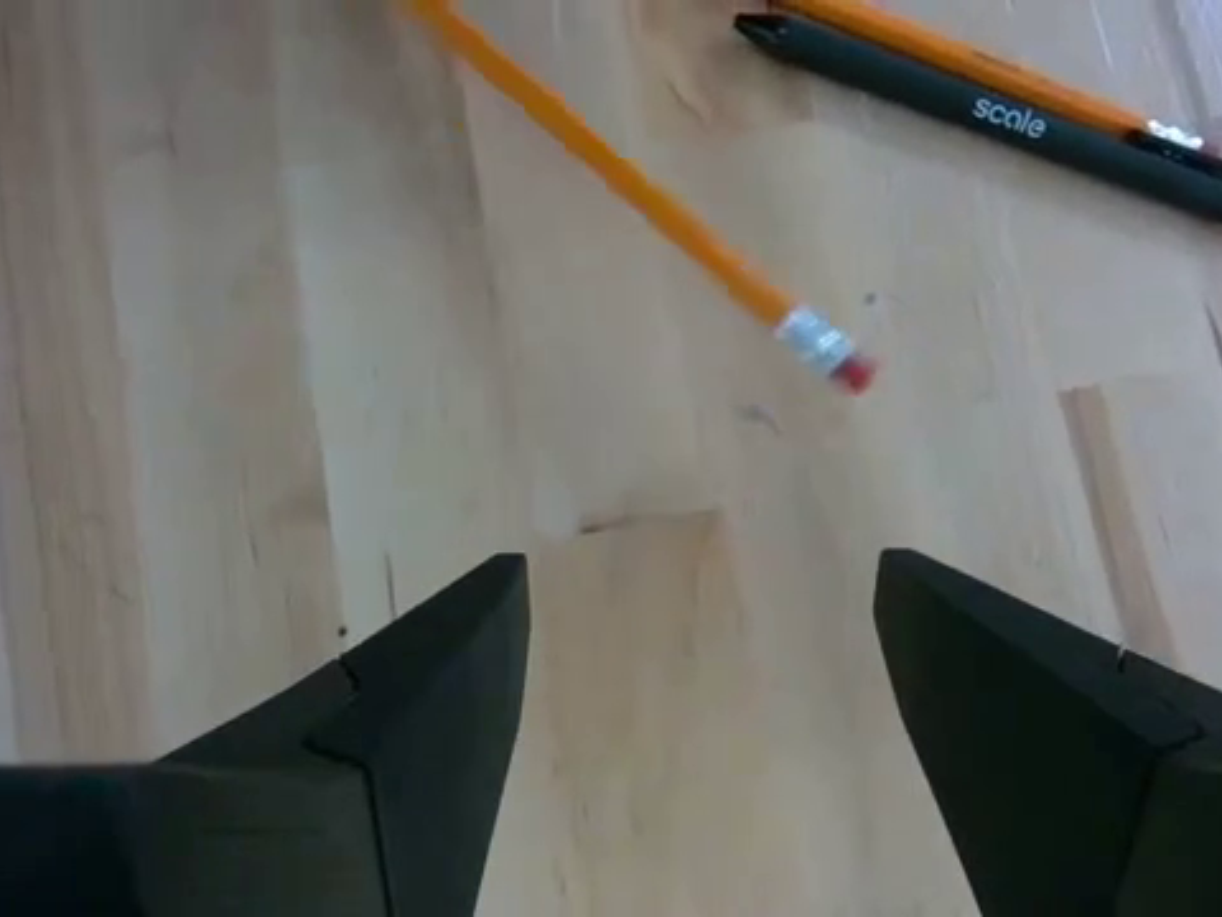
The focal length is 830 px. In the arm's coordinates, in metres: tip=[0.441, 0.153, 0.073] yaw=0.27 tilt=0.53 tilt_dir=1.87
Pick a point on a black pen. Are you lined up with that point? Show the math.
Black pen: at (1004, 115)
Going straight down, the gripper lands at: (694, 597)
Offset right in the image ≈ 0.077 m
Offset up in the image ≈ 0.118 m
Image right, in the arm's axes = (cos(yaw), sin(yaw)) = (cos(0.27), sin(0.27)) = (0.964, 0.267)
Image up, in the arm's axes = (-sin(yaw), cos(yaw)) = (-0.267, 0.964)
Move = offset right · image right + offset up · image up = 0.077 · (0.964, 0.267) + 0.118 · (-0.267, 0.964) = (0.043, 0.134) m
New position = tip + move = (0.441, 0.153) + (0.043, 0.134) = (0.484, 0.287) m
Length of the move = √(0.043² + 0.134²) = 0.141 m
Lined up (within 0.02 m)? 0.141 ≥ 0.02, so no
